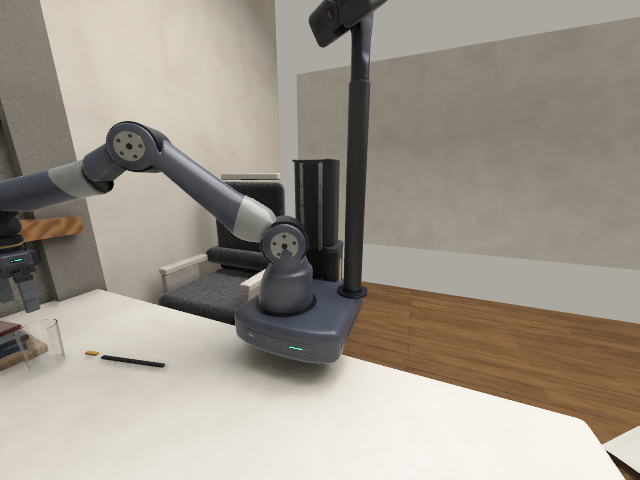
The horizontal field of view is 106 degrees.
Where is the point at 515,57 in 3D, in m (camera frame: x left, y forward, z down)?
(-2.615, 3.239, -2.442)

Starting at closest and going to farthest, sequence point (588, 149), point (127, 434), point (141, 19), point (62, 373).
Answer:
point (127, 434), point (62, 373), point (141, 19), point (588, 149)

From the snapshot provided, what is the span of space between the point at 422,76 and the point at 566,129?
2045 mm

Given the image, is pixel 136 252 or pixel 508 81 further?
pixel 508 81

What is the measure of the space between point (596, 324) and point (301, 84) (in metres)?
4.971

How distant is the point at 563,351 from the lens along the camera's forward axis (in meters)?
1.722

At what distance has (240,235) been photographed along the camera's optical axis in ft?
1.824

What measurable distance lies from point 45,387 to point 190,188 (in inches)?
21.50

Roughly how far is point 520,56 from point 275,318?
464.3cm

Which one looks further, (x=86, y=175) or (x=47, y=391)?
(x=47, y=391)

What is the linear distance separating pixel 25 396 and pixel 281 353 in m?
0.541

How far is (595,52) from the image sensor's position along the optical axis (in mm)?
2966

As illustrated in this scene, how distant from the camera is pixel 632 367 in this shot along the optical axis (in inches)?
62.06

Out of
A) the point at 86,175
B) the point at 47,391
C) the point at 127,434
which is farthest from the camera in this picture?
the point at 47,391

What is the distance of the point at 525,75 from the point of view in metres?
3.243

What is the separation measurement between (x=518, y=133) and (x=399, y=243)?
2278 mm

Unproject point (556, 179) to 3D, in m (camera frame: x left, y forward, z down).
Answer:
(-3.290, 3.368, -0.842)

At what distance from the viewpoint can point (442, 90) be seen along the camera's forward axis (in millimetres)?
3612

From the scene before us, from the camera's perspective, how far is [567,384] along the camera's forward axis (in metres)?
1.445

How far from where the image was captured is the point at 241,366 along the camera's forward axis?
595 mm

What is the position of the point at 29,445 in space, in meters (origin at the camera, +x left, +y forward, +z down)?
(0.502, 0.418, 0.355)

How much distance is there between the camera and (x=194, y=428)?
1.467 ft

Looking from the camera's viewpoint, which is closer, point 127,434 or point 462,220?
point 127,434
